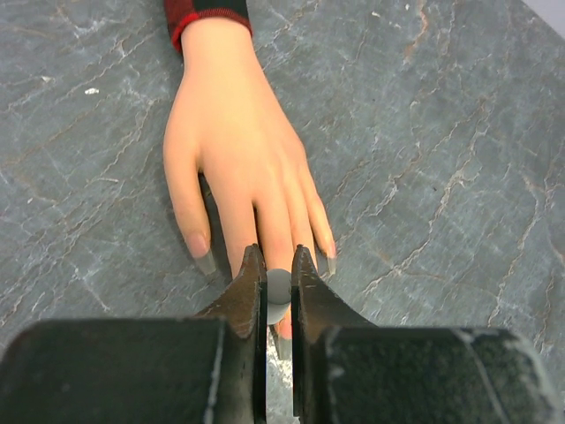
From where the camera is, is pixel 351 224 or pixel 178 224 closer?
pixel 178 224

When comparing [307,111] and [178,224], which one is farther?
[307,111]

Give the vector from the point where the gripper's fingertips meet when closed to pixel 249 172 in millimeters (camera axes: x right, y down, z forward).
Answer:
(-19, -41, 41)

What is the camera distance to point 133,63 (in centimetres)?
23.7

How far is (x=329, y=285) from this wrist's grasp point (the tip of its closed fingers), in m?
0.073

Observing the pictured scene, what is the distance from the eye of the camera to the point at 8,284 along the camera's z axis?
168 mm

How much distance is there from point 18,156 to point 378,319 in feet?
0.752

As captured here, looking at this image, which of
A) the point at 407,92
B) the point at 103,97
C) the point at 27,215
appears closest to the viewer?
the point at 27,215

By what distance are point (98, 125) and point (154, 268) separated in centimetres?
9.8

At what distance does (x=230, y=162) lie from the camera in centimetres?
19.0

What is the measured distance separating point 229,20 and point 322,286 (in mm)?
187

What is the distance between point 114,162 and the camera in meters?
0.206

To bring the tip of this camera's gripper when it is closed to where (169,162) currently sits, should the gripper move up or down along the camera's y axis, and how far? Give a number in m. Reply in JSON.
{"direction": "up", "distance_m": 0.047}

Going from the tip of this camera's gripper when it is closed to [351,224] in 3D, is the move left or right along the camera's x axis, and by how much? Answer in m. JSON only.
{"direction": "right", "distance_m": 0.045}

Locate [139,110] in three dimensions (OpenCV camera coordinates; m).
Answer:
(-0.096, -0.067, 0.224)

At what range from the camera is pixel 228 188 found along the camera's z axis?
0.187m

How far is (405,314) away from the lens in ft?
0.714

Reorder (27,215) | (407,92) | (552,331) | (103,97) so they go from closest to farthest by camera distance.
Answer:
(27,215)
(103,97)
(552,331)
(407,92)

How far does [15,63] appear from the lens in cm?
21.4

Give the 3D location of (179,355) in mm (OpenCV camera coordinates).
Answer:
(-10, 14, 33)

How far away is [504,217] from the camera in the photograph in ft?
0.898

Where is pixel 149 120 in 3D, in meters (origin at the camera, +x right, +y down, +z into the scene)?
(-0.089, -0.060, 0.223)

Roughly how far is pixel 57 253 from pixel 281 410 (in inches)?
5.74

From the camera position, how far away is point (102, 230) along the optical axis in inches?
7.45

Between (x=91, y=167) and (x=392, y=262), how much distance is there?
0.644 feet

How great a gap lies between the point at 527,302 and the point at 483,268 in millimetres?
40

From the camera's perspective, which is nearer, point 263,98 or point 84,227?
point 84,227
